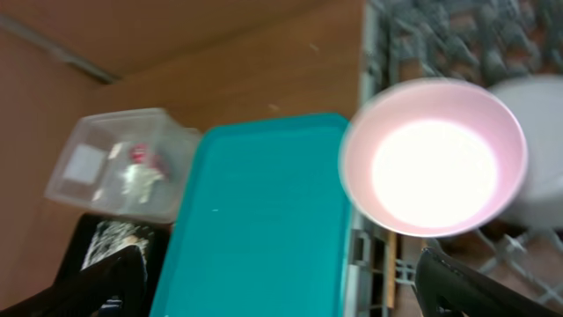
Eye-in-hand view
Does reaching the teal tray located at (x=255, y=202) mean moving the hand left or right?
Left.
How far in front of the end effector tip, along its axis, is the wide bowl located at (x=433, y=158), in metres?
~0.133 metres.
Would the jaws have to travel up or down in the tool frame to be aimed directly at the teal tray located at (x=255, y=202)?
Down.
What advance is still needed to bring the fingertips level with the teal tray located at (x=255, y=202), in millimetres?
~292 millimetres.
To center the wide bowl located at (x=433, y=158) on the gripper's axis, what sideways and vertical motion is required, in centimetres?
12.1 centimetres right; 2.3 centimetres down.
